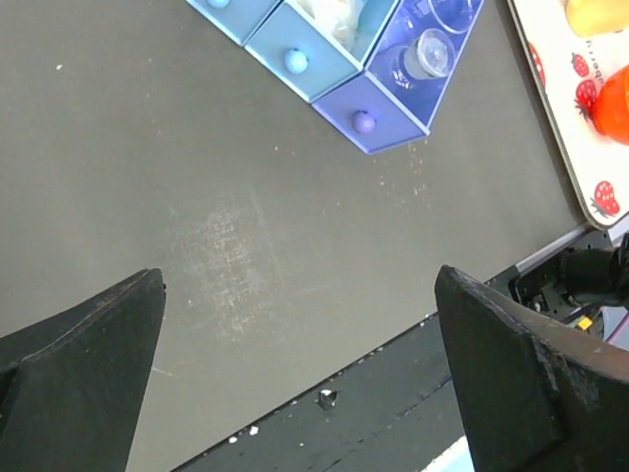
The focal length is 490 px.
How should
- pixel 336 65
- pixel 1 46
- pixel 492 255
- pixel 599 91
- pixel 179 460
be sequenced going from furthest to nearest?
pixel 599 91, pixel 492 255, pixel 336 65, pixel 179 460, pixel 1 46

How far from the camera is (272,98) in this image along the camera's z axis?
40.3 centimetres

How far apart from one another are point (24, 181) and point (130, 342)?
0.777 ft

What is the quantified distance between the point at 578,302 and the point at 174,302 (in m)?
0.45

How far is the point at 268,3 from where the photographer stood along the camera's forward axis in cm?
33.4

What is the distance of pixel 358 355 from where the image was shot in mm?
423

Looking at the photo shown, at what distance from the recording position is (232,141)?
380 millimetres

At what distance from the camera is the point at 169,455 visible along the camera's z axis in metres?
0.33

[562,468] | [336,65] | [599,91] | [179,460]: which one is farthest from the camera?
[599,91]

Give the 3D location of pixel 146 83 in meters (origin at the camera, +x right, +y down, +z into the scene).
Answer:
(-0.123, -0.112, 0.348)

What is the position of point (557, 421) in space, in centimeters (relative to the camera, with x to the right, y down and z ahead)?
(3.9, 3.0, 8.0)

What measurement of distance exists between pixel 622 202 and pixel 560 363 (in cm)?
69.8

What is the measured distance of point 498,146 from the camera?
54.8 cm

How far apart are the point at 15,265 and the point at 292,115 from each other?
23.7 centimetres

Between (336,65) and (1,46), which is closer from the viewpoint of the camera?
(1,46)

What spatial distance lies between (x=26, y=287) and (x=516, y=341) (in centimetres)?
29.8

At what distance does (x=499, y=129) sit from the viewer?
1.813ft

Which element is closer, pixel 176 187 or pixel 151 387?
pixel 151 387

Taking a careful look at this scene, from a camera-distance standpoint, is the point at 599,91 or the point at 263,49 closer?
the point at 263,49

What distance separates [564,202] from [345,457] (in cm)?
40.9

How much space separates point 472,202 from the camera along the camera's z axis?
20.35 inches

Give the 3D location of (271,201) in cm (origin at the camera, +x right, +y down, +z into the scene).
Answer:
(-3.5, -2.8, 39.4)

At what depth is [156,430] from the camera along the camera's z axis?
331 mm
